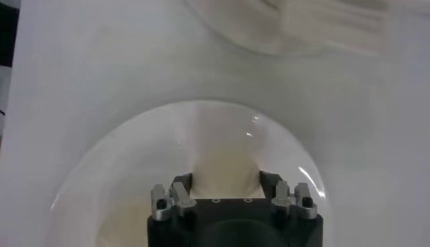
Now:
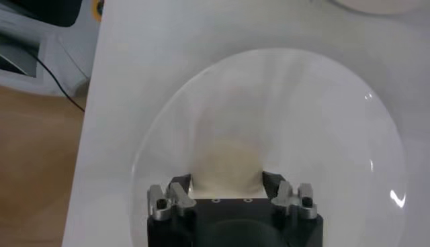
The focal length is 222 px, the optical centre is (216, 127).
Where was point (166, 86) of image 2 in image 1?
[81, 145]
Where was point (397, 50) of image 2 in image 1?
[313, 84]
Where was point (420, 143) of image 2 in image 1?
[347, 169]
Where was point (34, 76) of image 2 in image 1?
out of view
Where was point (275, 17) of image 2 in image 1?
[188, 66]
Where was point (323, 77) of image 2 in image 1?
[236, 121]
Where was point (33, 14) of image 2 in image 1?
out of view
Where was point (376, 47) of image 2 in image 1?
[292, 83]
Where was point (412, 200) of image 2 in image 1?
[346, 225]
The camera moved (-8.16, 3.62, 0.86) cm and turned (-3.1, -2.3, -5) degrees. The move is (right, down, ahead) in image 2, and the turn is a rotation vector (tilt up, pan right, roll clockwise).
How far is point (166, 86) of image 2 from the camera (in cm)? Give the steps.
Match in image 1: (81, 145)
Lens distortion: small
Corrected for the turn = (81, 145) rotated by (3.1, 2.3, 5) degrees = (93, 122)
Parallax in x = 93 - 166 = -73 px
Pixels from centre = 93 - 216 = -123 px
Depth = (focal length · move right - pixels from centre · move ahead) / parallax = (222 · (-8.16) - (-123) · 0.86) / (-73) = (-1811.52 - (-105.78)) / (-73) = -1705.74 / (-73) = 23.4 cm
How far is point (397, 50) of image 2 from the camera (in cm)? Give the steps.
Match in image 1: (313, 84)
Lens distortion: small
Corrected for the turn = (313, 84) rotated by (3.1, 2.3, 5) degrees = (329, 80)
Parallax in x = 329 - 397 = -68 px
Pixels from centre = 329 - 216 = 113 px
Depth = (focal length · move right - pixels from centre · move ahead) / parallax = (222 · (-8.16) - 113 · 0.86) / (-68) = (-1811.52 - 97.18) / (-68) = -1908.7 / (-68) = 28.1 cm
